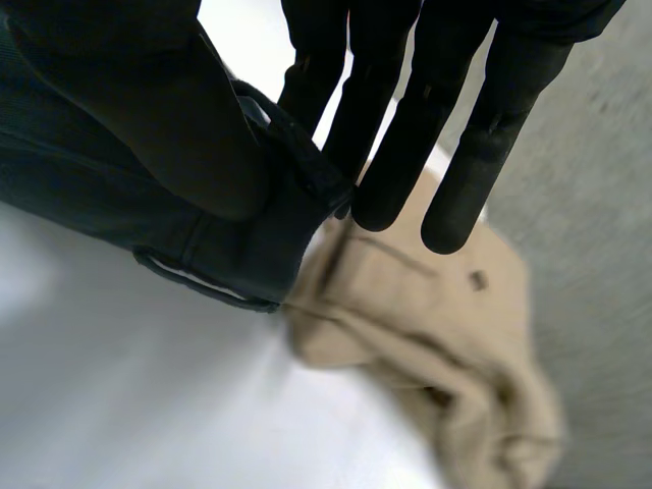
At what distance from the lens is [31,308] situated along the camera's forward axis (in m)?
0.17

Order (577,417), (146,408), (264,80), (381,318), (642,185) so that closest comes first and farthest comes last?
(146,408), (381,318), (264,80), (642,185), (577,417)

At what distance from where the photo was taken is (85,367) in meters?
0.17

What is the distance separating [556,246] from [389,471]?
2.019 ft

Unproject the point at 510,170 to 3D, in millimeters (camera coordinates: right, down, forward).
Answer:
(313, -117, 664)

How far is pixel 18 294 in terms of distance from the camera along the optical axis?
16.6 cm

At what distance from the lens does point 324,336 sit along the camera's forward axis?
0.773 feet

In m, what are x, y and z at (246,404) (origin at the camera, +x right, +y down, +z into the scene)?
(-0.039, 0.083, 0.202)

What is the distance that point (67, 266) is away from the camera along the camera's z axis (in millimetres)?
184

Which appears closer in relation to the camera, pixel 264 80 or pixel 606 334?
pixel 264 80

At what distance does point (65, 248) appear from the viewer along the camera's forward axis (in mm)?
188

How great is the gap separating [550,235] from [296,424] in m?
0.65

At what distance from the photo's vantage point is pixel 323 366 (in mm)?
240

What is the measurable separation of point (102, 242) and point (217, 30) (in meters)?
0.28

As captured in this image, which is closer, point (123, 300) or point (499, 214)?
point (123, 300)

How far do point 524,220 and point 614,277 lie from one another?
191 mm

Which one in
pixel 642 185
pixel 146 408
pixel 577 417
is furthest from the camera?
pixel 577 417

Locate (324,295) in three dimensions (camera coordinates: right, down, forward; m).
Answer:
(0.001, 0.032, 0.237)

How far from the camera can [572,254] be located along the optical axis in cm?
70.5

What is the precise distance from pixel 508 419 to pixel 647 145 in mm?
552

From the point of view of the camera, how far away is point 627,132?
581mm

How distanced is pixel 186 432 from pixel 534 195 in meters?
0.67

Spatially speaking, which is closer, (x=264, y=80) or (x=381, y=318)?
(x=381, y=318)
